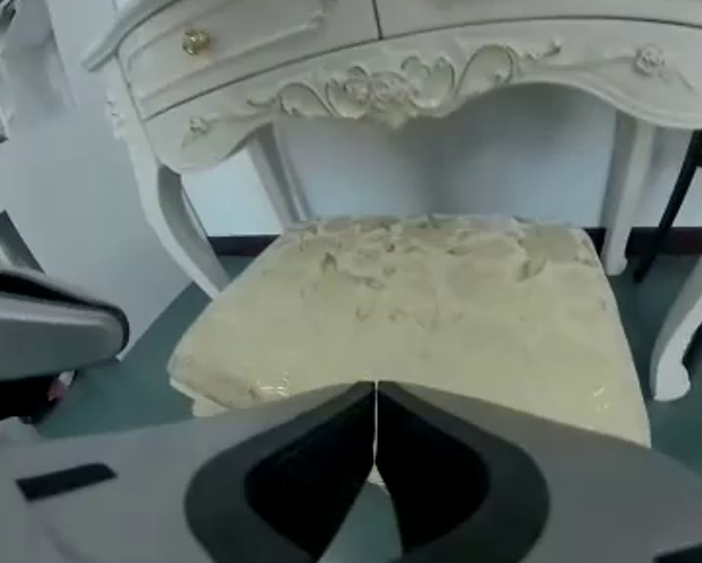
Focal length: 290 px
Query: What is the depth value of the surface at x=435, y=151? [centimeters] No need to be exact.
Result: The surface at x=435, y=151 sits 68 centimeters from the camera.
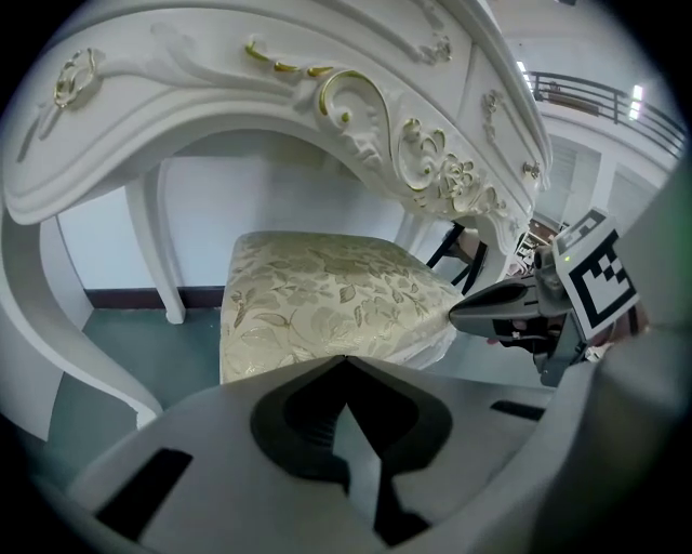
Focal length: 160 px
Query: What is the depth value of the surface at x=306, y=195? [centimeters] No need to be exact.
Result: The surface at x=306, y=195 sits 47 centimeters from the camera.
